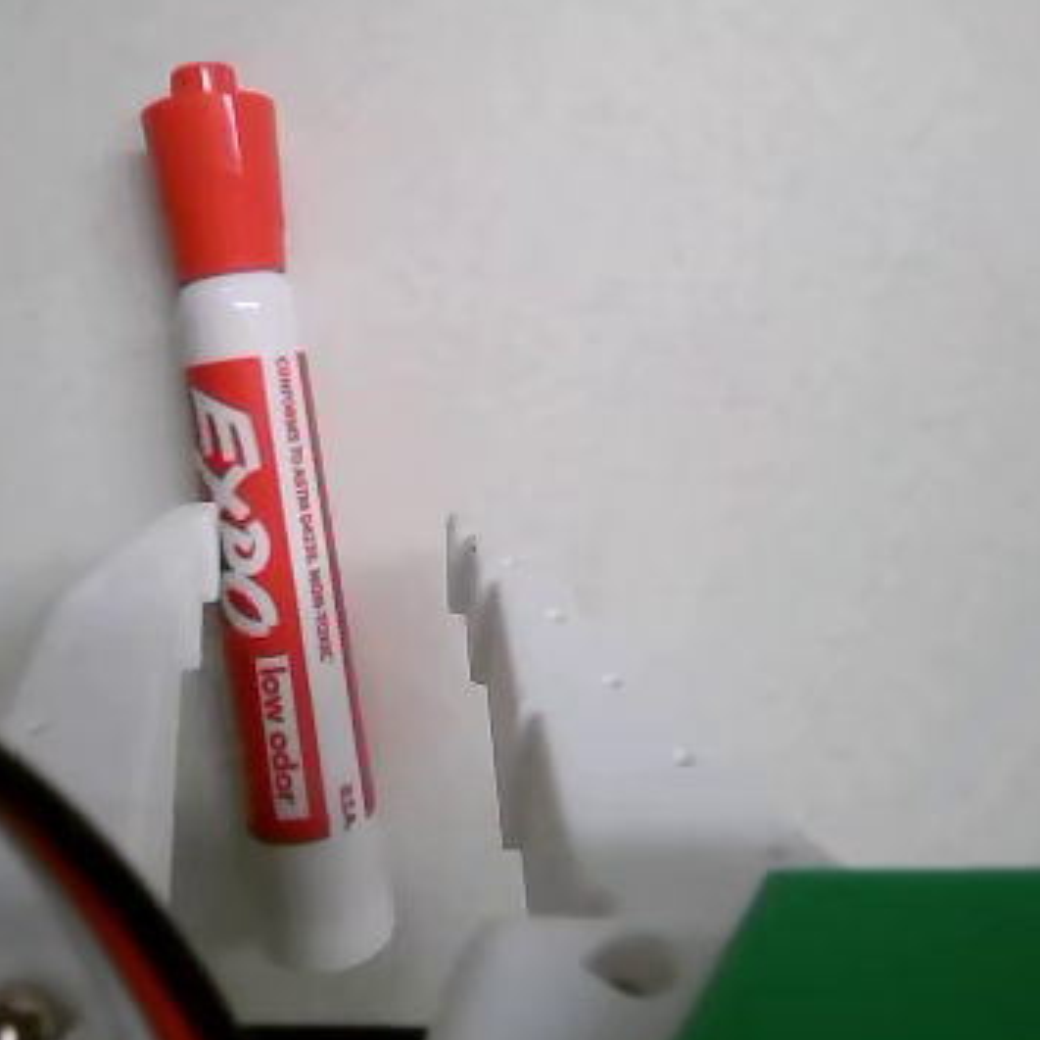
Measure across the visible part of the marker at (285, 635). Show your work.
Real size: about 12.7 cm
Opposite edges: (201, 66), (335, 967)
Size in pixels = sqrt((335 - 201)^2 + (967 - 66)^2) = 911 px
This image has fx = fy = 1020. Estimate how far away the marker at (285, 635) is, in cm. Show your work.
Depth = focal length * real size / size in pixels = 1020 * 12.7 / 911 = 14.2 cm
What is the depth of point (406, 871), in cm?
15.6
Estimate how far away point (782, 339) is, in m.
0.156
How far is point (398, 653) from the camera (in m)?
0.156
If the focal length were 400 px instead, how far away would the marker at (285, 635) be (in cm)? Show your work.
Depth = focal length * real size / size in pixels = 400 * 12.7 / 911 = 5.6 cm
